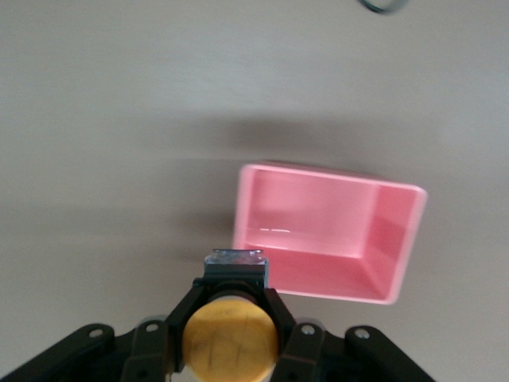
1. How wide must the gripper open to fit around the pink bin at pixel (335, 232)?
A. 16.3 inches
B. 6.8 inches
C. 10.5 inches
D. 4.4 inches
D
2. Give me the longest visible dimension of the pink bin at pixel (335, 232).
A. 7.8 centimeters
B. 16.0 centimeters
B
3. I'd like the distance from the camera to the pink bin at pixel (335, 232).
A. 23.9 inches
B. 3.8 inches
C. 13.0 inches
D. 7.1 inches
C
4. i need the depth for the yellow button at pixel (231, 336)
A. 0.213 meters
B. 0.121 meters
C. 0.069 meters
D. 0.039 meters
B
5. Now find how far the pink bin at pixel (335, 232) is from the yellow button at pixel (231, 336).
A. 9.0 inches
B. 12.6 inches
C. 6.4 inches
A
